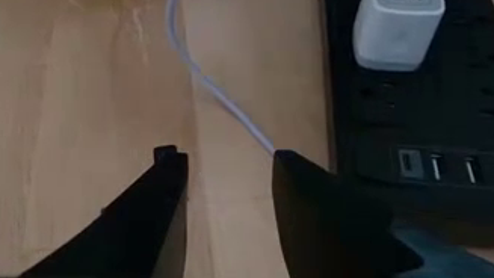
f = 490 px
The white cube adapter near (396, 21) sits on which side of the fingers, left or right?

Right

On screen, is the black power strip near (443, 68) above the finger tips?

Yes

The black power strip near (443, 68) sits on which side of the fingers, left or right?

Right

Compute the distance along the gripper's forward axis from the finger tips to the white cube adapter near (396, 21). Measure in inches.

5.3 in

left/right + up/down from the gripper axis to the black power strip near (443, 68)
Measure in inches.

Right by 5.0 in, then down by 0.9 in

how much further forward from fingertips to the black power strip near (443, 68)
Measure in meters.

0.148 m

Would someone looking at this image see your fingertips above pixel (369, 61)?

No

